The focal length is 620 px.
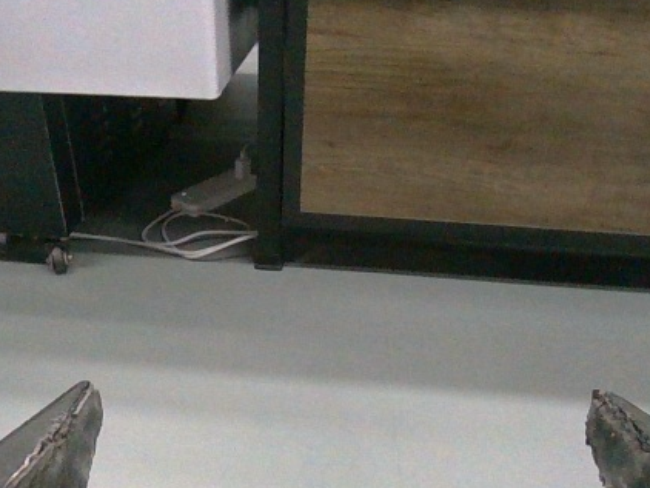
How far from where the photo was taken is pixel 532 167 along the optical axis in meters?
0.981

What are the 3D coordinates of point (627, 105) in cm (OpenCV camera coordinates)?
(44.0, -20.1, 93.0)

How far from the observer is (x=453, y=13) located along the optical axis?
894 millimetres

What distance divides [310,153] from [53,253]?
20.06 inches

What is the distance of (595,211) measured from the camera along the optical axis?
1020 millimetres

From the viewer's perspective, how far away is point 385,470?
76.0 centimetres

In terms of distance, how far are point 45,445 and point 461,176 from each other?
0.960 meters

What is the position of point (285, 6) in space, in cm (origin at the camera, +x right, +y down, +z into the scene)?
(-5.7, -33.9, 89.7)

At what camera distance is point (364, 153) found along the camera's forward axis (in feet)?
3.218

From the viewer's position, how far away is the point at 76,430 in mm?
85

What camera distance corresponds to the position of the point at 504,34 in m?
0.894

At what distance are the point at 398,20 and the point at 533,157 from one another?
0.969 feet

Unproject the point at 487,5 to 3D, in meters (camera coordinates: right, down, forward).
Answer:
(0.225, -0.331, 0.884)

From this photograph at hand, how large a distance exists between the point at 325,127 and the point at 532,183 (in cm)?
33.9

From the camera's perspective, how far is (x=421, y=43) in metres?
0.904

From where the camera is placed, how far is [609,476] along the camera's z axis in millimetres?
94

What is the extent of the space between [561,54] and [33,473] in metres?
0.954
